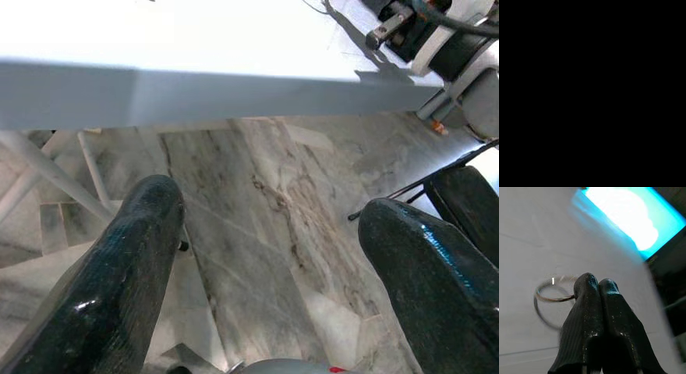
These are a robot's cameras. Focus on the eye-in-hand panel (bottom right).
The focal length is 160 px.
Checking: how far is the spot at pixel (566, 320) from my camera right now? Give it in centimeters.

6.4

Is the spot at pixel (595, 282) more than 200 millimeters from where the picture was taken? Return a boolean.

False

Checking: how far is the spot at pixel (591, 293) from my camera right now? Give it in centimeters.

7.3

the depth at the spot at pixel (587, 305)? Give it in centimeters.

6.4

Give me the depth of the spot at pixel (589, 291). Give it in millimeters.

75

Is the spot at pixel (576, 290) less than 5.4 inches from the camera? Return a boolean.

True

